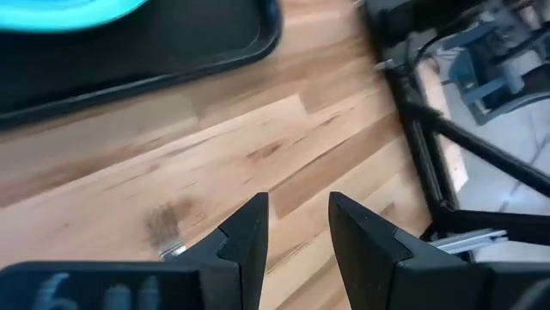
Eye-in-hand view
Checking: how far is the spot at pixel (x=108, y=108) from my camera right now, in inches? Estimated at 9.7 in.
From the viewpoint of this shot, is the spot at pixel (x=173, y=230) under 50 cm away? Yes
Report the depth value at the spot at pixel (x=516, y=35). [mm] Depth: 228 mm.
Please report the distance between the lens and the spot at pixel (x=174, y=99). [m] The spot at pixel (x=174, y=99) sits about 0.279 m away.
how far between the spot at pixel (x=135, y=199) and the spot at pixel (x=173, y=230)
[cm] The distance is about 4.6 cm.
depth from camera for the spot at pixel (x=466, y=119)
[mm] That's 1603 mm.
